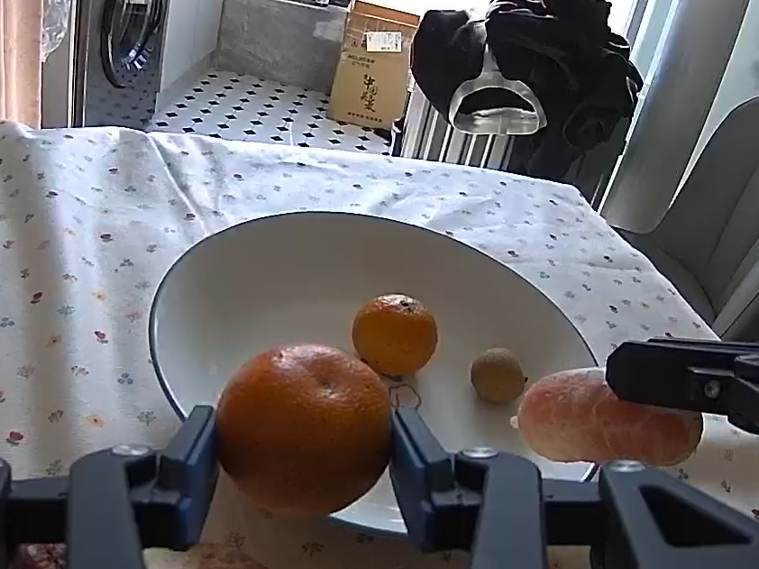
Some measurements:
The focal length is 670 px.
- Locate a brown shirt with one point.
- not in frame
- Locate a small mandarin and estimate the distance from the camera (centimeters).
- (x=395, y=334), 30.6 centimeters
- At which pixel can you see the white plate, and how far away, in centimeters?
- (x=226, y=284), 32.1 centimeters
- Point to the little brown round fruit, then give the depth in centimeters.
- (x=497, y=374), 31.0 centimeters
